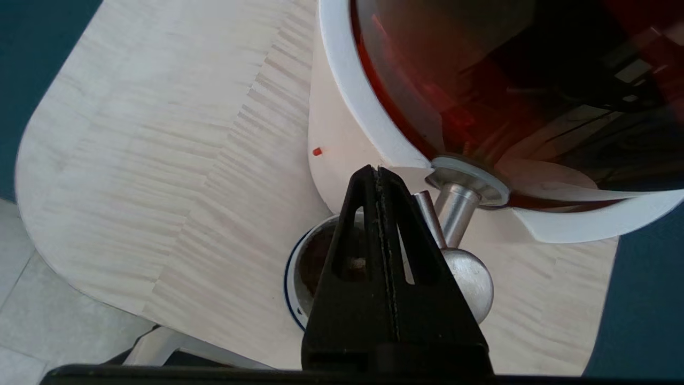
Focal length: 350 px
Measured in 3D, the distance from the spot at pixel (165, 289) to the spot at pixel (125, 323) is 87.0 centimeters.
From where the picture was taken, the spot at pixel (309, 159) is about 33.0 centimeters away.
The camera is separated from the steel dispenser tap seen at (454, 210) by 13.6 centimeters.
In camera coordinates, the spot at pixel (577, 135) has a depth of 9.7 centimeters.
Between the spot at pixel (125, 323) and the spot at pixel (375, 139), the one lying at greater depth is the spot at pixel (125, 323).
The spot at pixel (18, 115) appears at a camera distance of 35.4 centimeters.
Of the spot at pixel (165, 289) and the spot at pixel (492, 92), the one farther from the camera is the spot at pixel (165, 289).
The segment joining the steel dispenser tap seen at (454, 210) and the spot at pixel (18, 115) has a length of 45.0 centimeters.
